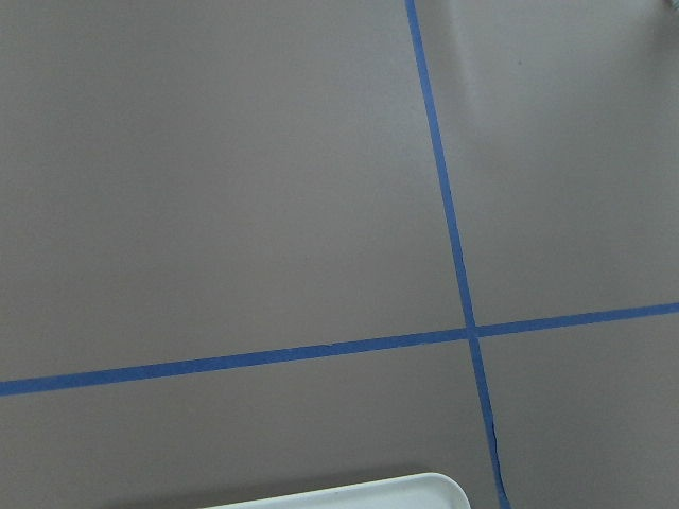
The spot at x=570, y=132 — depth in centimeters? Approx. 53.2 cm
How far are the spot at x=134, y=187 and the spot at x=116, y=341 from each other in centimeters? Approx. 12.6 cm
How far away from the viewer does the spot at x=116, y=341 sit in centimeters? Approx. 37.5 cm
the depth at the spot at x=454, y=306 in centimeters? Approx. 44.9 cm
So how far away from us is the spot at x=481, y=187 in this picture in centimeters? Approx. 48.7 cm
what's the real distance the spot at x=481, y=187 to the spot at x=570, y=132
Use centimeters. Approx. 13.5 cm
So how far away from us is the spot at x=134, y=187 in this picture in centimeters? Approx. 40.7 cm
